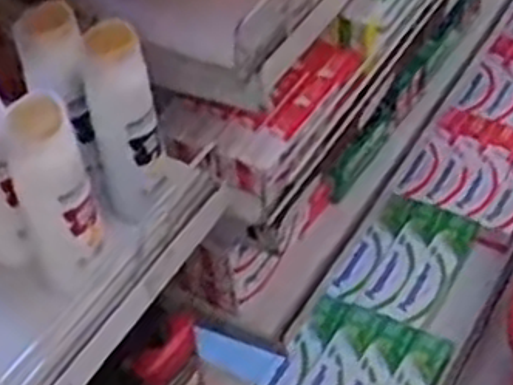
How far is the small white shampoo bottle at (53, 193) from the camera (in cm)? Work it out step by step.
Edges: (23, 96), (83, 280)
Real span ≈ 10.7 cm
Span in pixels = √((83 − 23)² + (280 − 96)²) = 194 px
Focal length ≈ 930 px
Distance from the camera = focal length × real span / span in pixels = 930 × 10.7 / 194 = 51.3 cm
